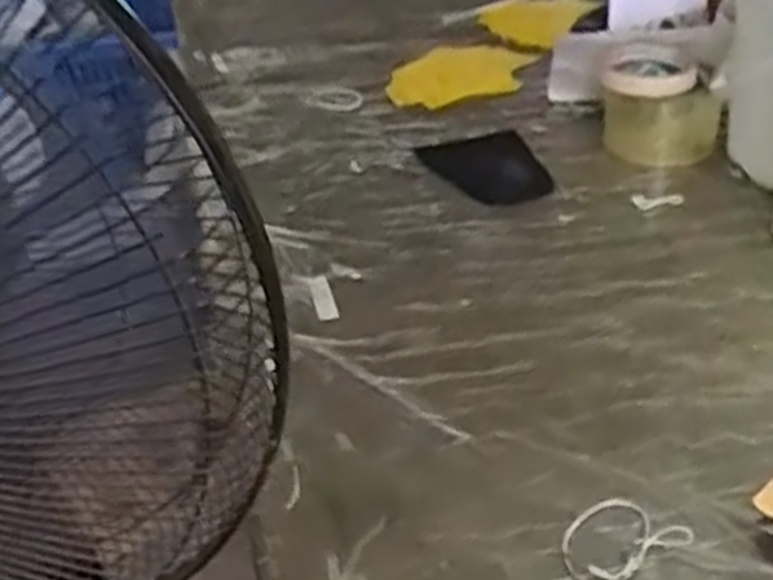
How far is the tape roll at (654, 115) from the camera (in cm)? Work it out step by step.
Edge pixels: (602, 106), (722, 106)
Physical size ≈ 10.9 cm
Size in the image = 722 - 602 = 120 px
Focal length ≈ 1030 px
Distance = focal length · physical size / size in the image = 1030 · 10.9 / 120 = 93.6 cm
